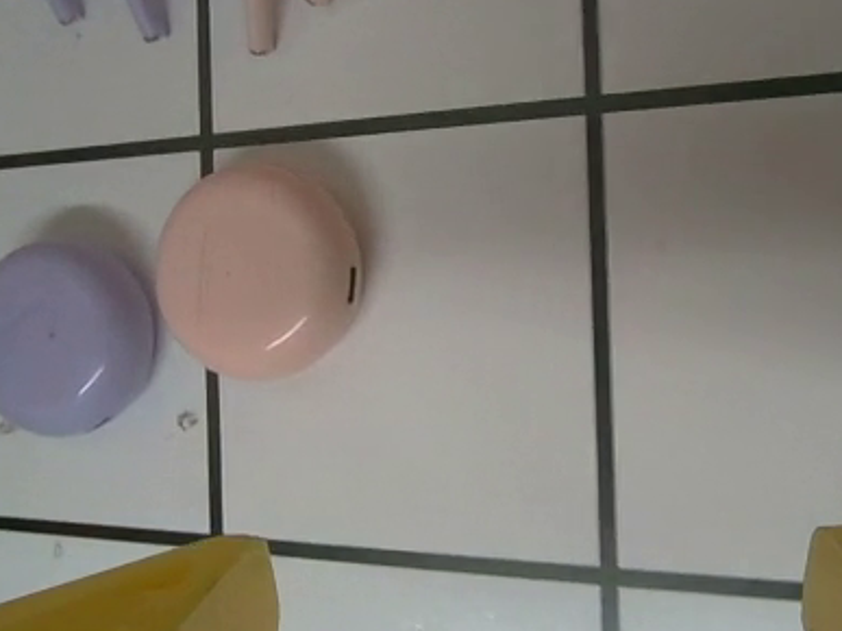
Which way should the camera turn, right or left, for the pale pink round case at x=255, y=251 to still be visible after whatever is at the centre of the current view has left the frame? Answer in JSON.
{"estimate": "left"}
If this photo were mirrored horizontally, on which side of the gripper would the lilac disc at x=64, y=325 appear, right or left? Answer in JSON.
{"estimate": "right"}
